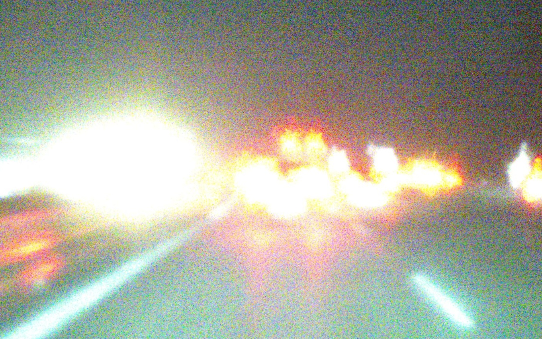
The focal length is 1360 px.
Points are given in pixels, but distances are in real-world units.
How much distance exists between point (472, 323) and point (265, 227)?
1826 cm

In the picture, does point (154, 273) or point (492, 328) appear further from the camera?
point (154, 273)

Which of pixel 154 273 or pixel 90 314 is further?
pixel 154 273

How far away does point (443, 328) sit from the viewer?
1274 centimetres

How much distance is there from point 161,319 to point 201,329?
110 centimetres

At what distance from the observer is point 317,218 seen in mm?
31146

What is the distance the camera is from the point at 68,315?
44.5 ft

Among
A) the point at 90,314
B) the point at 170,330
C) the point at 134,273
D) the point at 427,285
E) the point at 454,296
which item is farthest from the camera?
the point at 134,273

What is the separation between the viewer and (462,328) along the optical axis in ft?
42.4

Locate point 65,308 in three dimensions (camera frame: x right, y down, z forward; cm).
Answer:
(-215, 145, 1434)

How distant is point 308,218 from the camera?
3118cm

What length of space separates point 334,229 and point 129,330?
19.2 meters

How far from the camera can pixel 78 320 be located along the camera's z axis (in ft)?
44.0

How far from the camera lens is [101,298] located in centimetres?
1548

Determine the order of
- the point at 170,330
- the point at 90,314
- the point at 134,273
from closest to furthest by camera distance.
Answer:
the point at 170,330 < the point at 90,314 < the point at 134,273

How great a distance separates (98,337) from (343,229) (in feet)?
64.0

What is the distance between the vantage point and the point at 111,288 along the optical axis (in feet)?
55.3

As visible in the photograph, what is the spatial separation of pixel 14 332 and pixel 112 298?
340cm

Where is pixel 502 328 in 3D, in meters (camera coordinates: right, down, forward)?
(2.20, 1.50, 12.88)

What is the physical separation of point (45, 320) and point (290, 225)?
18.2m

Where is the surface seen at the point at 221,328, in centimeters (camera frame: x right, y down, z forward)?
(-46, 147, 1272)

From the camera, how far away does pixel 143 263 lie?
20.9 meters

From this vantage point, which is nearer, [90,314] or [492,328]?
[492,328]
